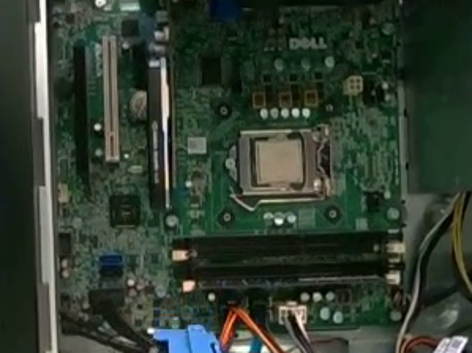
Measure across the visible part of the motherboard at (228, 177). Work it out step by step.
Actual size: about 20.3 cm
Endpoints: (224, 14), (232, 302)
Size in the image = sqrt((232 - 224)^2 + (302 - 14)^2) = 288 px
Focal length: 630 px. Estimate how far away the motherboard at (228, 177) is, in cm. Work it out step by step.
Distance from the camera = focal length * actual size / size in the image = 630 * 20.3 / 288 = 44.4 cm
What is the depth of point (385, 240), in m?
0.43
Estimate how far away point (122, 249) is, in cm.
43.8
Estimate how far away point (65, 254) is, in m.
0.43
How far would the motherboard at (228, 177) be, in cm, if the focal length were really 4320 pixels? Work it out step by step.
Distance from the camera = focal length * actual size / size in the image = 4320 * 20.3 / 288 = 304.5 cm
